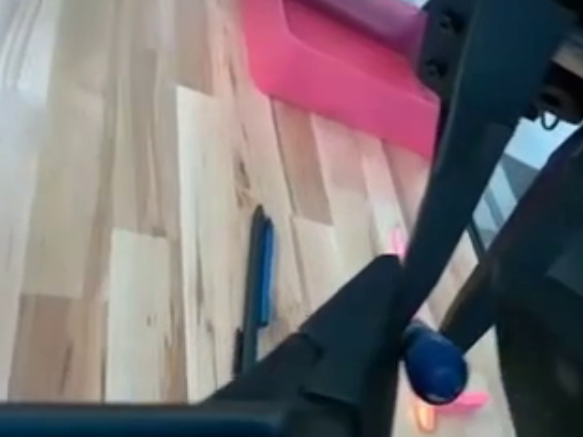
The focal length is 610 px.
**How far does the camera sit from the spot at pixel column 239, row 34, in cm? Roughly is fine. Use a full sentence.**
Seen from the camera, the spot at pixel column 239, row 34 lies at a depth of 59 centimeters.

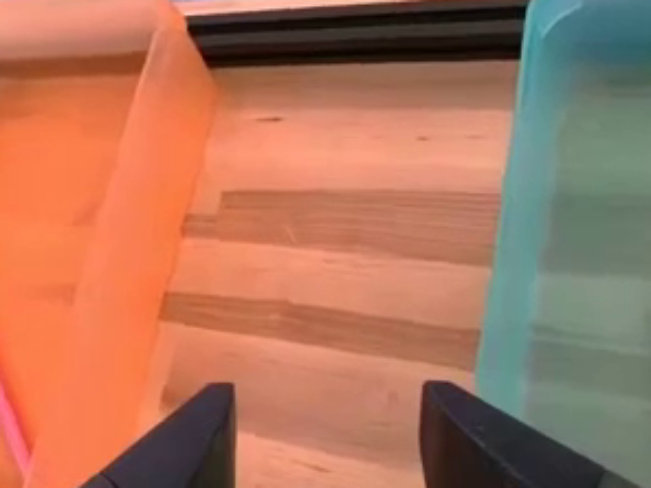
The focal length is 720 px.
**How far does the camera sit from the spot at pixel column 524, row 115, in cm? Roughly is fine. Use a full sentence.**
Seen from the camera, the spot at pixel column 524, row 115 lies at a depth of 26 centimeters.

